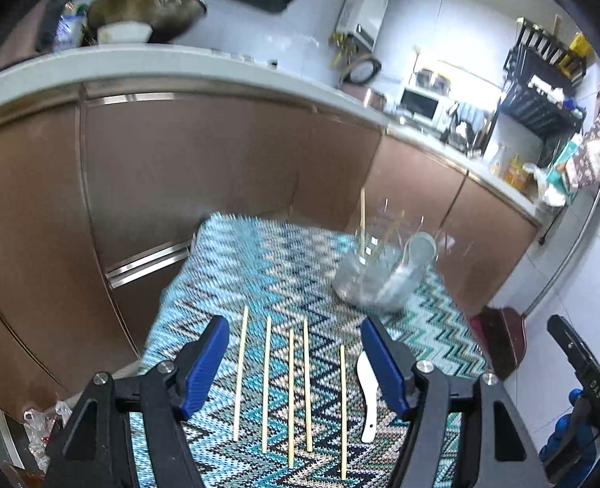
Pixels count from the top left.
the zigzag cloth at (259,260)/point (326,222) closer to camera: zigzag cloth at (259,260)
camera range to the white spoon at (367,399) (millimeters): 254
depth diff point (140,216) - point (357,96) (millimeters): -927
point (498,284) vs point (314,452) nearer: point (314,452)
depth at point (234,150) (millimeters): 463
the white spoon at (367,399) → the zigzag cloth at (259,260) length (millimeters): 295
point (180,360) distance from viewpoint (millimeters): 76
